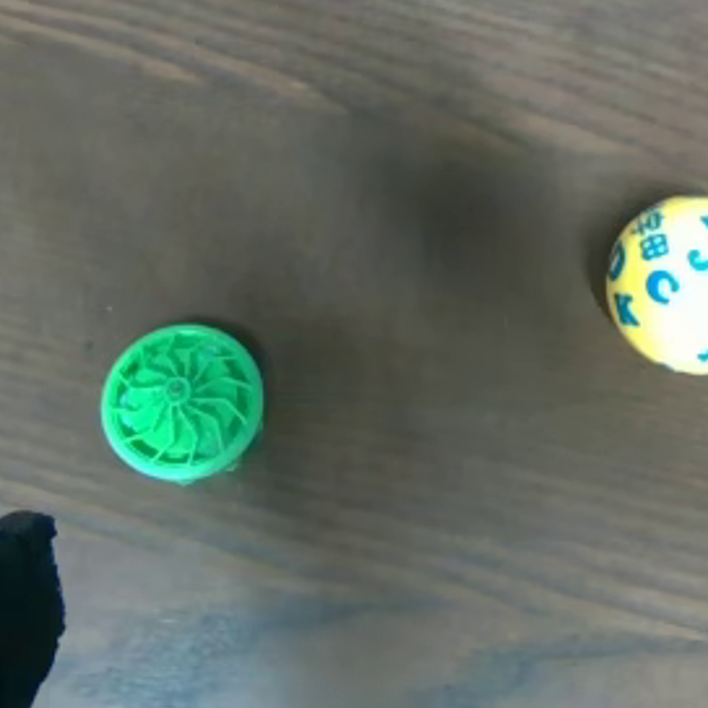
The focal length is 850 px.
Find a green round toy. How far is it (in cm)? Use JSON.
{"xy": [180, 404], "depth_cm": 27.6}
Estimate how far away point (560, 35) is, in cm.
38.7
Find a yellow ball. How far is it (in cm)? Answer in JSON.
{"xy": [696, 264], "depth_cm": 28.4}
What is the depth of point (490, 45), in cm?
37.9
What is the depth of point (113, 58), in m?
0.347
